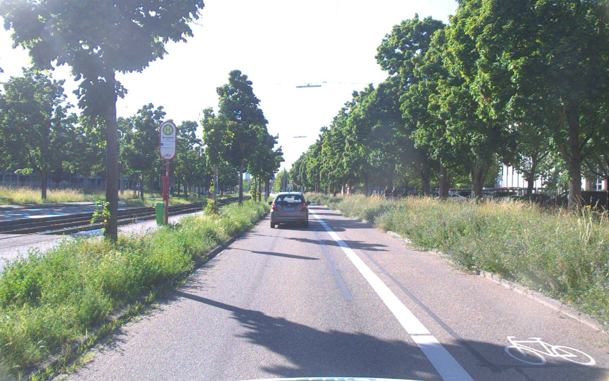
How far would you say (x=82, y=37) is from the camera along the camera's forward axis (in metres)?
8.12

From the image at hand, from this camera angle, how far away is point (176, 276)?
350 inches

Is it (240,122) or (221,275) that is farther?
(240,122)

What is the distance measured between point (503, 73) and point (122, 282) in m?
15.1

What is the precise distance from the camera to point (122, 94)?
9.16 m

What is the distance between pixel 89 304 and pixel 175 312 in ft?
4.02

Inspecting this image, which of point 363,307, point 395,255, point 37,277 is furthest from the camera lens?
point 395,255

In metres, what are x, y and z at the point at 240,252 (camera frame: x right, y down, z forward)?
(-1.76, 1.59, 13.13)

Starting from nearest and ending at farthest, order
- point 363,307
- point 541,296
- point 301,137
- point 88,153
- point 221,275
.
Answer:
point 363,307, point 541,296, point 221,275, point 301,137, point 88,153

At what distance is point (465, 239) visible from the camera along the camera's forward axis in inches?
408

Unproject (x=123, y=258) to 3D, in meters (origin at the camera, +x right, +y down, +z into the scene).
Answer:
(-2.76, 1.01, 7.62)

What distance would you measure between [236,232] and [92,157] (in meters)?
56.2

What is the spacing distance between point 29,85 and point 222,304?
46556 mm

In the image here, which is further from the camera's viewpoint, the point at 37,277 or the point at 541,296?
the point at 541,296

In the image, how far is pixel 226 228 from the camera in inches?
666

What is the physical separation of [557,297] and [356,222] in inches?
761

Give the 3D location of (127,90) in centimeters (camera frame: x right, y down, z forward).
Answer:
(-332, -167, 932)

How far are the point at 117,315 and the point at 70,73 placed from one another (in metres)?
6.01

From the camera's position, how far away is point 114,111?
367 inches

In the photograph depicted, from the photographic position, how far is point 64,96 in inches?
2237

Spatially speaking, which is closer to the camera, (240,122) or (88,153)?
(240,122)

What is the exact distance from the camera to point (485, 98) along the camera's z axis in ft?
65.5

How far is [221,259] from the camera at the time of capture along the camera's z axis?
11.7 meters
